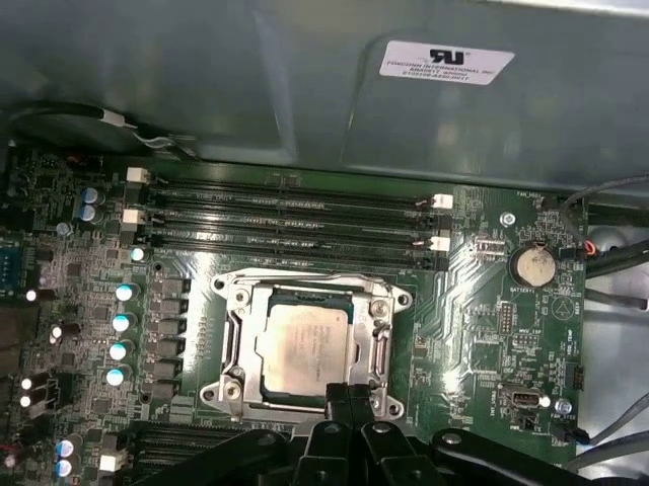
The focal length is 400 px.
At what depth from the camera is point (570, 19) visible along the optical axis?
79mm

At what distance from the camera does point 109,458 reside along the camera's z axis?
0.594 ft

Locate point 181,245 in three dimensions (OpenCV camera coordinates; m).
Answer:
(-0.072, -0.001, 0.204)

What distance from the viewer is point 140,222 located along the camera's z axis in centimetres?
18.9

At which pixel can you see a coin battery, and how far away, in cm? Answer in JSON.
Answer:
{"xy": [532, 265], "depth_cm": 20.3}

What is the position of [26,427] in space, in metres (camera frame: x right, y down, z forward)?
(-0.138, 0.084, 0.186)

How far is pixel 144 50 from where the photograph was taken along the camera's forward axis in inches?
4.43

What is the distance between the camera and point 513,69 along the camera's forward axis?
0.10 m

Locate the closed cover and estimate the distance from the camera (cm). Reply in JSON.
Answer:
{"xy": [384, 349], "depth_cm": 19.9}

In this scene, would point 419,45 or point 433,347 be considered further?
point 433,347

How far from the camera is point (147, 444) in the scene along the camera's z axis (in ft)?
0.64

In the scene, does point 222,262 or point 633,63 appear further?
point 222,262

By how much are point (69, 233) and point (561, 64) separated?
0.717ft

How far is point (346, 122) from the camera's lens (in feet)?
0.48

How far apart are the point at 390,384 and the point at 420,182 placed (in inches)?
4.11

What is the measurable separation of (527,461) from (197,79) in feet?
0.47

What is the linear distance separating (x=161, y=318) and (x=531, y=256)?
190 millimetres

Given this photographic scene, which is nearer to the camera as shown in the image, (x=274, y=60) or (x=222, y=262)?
(x=274, y=60)

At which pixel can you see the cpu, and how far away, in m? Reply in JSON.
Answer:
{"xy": [305, 343], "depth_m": 0.196}

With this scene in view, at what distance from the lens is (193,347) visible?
20.2cm
